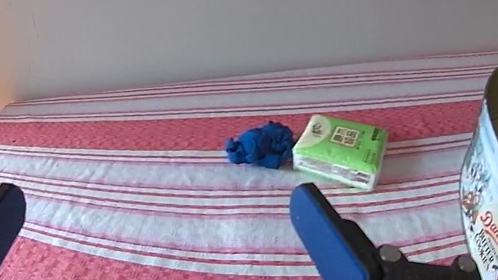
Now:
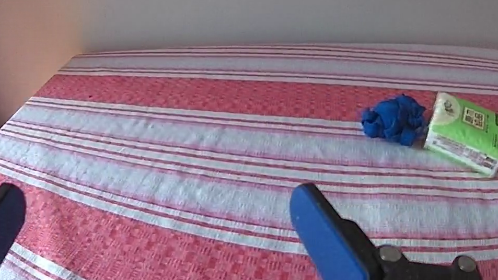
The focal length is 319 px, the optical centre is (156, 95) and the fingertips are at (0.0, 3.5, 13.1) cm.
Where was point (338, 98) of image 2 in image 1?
[217, 130]
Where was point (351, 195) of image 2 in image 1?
[210, 216]
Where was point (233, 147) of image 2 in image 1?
[116, 179]
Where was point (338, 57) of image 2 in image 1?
[217, 91]
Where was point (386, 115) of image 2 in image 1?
[249, 143]
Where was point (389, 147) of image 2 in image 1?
[256, 171]
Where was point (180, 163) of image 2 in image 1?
[73, 194]
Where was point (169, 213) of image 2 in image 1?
[59, 234]
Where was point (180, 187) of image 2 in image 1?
[70, 213]
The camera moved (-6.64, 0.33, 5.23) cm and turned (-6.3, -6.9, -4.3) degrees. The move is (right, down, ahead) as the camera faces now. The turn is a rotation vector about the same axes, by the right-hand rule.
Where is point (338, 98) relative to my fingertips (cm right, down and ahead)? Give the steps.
In image 1: (217, 130)
Lens distortion: too large to triangulate
Depth ≈ 25.0 cm
Right of the camera ≈ 16.2 cm
Down from the camera ≈ 0.3 cm
Offset = (right, down, depth) - fingertips = (16.2, 0.3, 25.0) - (0.0, 3.5, 13.1) = (16.2, -3.2, 11.9) cm
Would closing now pinch that exact spot? no
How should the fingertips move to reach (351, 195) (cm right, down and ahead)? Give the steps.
In image 1: (210, 216)
Lens distortion: too large to triangulate
Depth ≈ 17.2 cm
Right of the camera ≈ 12.8 cm
Down from the camera ≈ 6.5 cm
Offset = (right, down, depth) - fingertips = (12.8, 6.5, 17.2) - (0.0, 3.5, 13.1) = (12.8, 3.0, 4.1) cm
Would closing now pinch that exact spot? no
